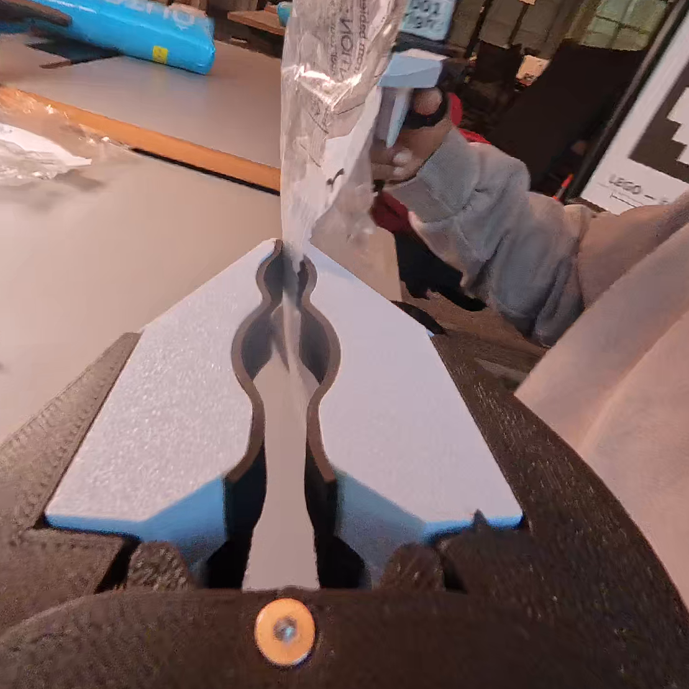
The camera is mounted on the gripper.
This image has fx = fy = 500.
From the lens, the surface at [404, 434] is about 3.1 inches away.
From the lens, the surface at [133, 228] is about 20.1 inches away.
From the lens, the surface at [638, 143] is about 25.8 inches away.
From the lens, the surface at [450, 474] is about 2.9 inches away.
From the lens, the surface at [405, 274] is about 41.7 inches away.
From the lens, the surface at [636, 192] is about 26.6 inches away.
